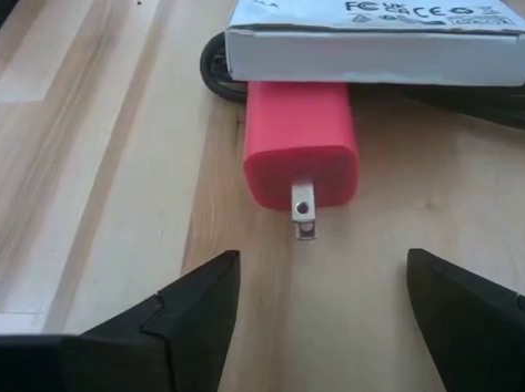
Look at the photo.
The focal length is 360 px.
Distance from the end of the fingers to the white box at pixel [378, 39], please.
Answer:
0.065 metres from the fingertips.
